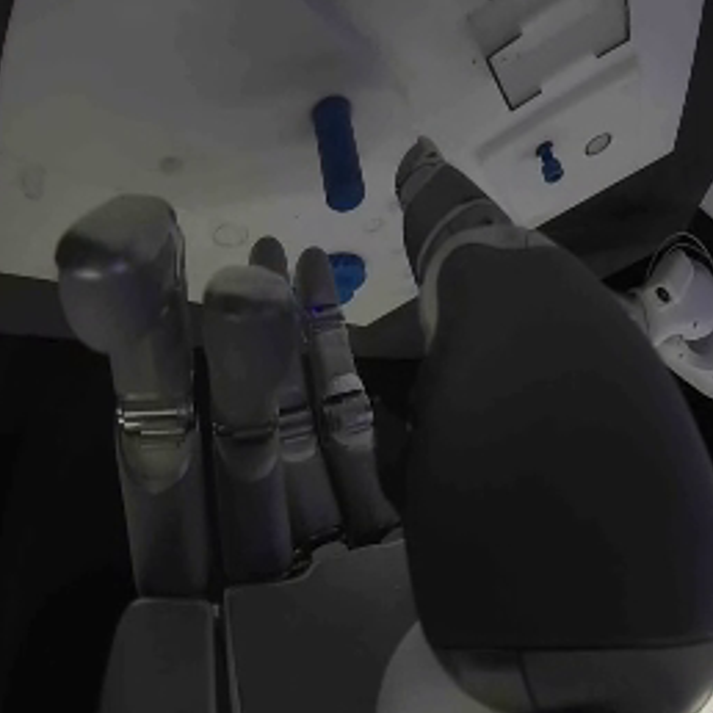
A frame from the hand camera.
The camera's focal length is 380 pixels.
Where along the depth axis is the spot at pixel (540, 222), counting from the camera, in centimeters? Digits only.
31.1
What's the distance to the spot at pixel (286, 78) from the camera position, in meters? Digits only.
0.121
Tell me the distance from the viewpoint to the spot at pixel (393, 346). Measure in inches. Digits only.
23.0
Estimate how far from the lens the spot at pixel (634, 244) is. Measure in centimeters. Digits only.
46.3
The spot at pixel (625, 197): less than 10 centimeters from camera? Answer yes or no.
No
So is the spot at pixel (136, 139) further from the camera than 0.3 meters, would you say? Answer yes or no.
No
